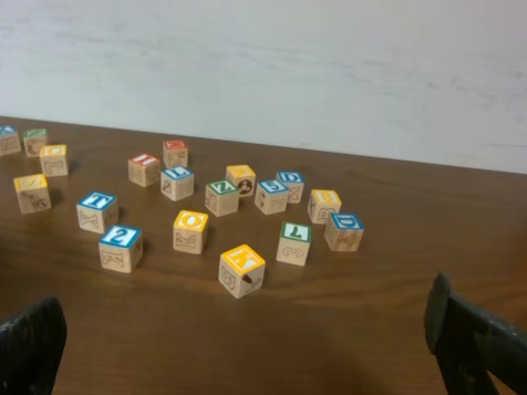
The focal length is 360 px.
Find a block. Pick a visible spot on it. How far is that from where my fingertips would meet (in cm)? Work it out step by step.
Where the fingertips would meet: pixel (241, 329), depth ≈ 9.5 cm
Block: pixel (241, 264), depth ≈ 31.2 cm
Ahead = object depth - fingertip depth = 31.2 - 9.5 = 21.7 cm
Right of the fingertips ≈ 0.0 cm
Down from the fingertips ≈ 2.4 cm
Straight-line distance = √(ahead² + right² + down²) = √(21.7² + 0.0² + 2.4²) = 21.8 cm
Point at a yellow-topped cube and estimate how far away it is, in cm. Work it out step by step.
Pixel: (190, 230)
Opposite edges: (186, 251), (193, 212)
Size in the image = √((193 - 186)² + (251 - 212)²) = 40 px
Physical size ≈ 4.0 cm
Depth = focal length · physical size / size in the image = 360 · 4.0 / 40 = 36.0 cm
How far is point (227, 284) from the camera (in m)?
0.325
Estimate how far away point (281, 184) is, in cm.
44.2
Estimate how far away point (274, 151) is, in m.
0.600
